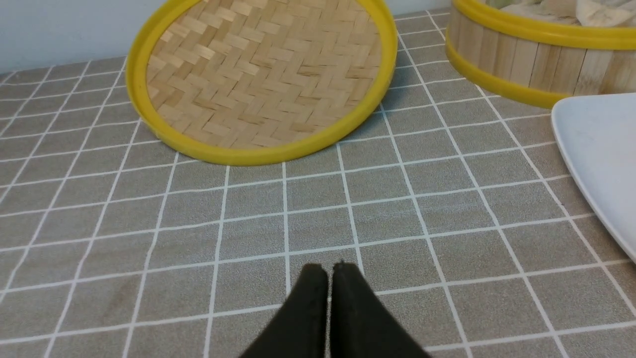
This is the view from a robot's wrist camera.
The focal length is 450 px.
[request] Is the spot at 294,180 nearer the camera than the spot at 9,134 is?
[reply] Yep
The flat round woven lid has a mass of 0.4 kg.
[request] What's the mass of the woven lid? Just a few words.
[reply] 0.4 kg
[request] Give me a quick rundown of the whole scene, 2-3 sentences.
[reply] A grey surface with a light grid pattern fills most of the view. A flat round woven piece with a yellow rim lies near the back, with a similar yellow-banded steamer-like container at the top right and part of a white plate-like item at the right edge. Dark gripper fingers poke in at the bottom.
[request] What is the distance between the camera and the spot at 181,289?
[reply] It's 28.5 centimeters away.
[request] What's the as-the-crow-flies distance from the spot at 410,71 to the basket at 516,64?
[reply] Close to 10.9 centimeters.
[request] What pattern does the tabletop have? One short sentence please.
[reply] It has a grid of light lines that looks like square grey tiles.
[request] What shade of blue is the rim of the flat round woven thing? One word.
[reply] Yellow
